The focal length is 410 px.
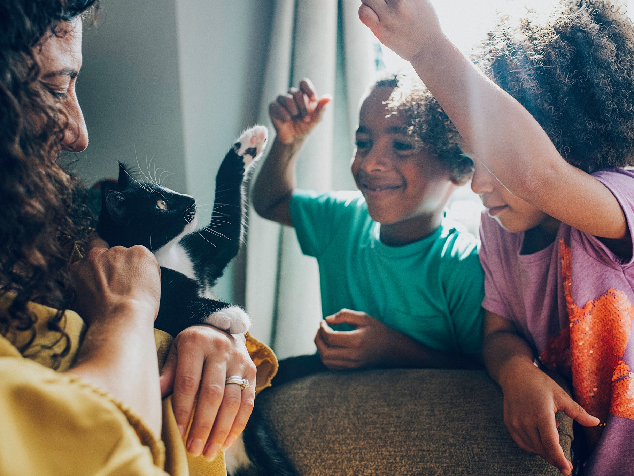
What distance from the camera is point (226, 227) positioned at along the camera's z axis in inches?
25.9

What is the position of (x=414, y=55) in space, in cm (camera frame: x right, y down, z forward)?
(12, -23, 52)

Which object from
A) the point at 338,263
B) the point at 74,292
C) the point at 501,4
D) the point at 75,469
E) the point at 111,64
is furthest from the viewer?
the point at 338,263

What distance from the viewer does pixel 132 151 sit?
0.57 metres

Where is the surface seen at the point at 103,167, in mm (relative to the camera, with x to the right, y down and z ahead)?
(-295, -97, 567)

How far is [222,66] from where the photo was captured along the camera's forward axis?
2.12 ft

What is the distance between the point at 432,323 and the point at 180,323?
0.51m

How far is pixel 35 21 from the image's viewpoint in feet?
1.23

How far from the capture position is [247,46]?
2.24 ft

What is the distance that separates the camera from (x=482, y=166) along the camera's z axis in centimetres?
69

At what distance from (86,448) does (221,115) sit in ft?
1.63

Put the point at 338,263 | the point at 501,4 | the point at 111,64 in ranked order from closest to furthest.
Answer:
1. the point at 111,64
2. the point at 501,4
3. the point at 338,263

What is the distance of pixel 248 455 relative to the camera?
0.60 metres

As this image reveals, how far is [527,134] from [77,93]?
1.86 feet

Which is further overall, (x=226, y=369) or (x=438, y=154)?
(x=438, y=154)

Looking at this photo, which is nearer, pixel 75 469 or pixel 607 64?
pixel 75 469

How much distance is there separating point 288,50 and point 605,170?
1.86 feet

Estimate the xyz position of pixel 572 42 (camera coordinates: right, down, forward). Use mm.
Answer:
(390, -298, 637)

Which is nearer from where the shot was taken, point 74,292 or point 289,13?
point 74,292

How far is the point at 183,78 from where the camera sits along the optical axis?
23.3 inches

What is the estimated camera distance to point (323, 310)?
92 cm

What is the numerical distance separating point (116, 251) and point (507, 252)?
0.65m

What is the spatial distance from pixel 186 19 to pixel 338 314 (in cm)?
56
